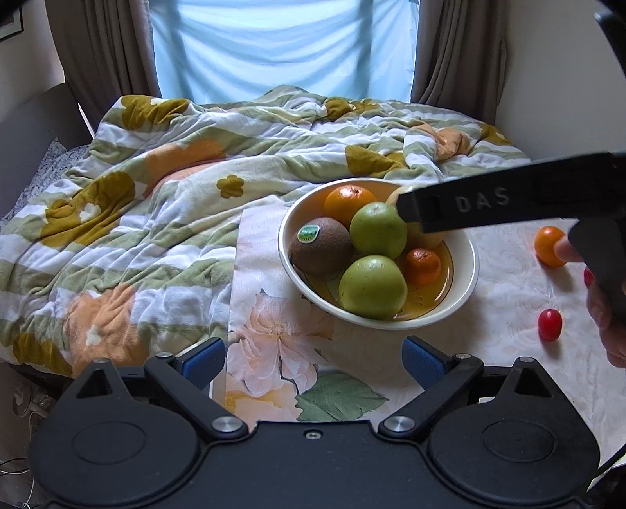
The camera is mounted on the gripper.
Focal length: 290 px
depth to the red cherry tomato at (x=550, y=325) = 215 millimeters
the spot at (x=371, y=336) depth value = 239 millimeters
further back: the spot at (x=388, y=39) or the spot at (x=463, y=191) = The spot at (x=388, y=39)
